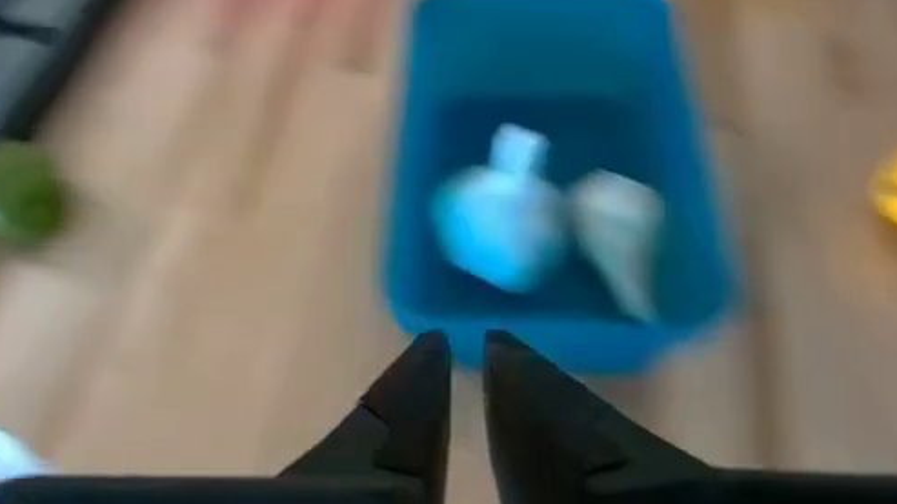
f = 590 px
Operator: If you stood opposite the camera facing the lens, which side is the green fruit at <10, 181> on, right or left?
1. left
2. right
Robot: 2. right
Operator: If I poke the green fruit at <10, 181> on its left side, will it slide toward the centre of the photo?
1. no
2. yes
Robot: 2. yes
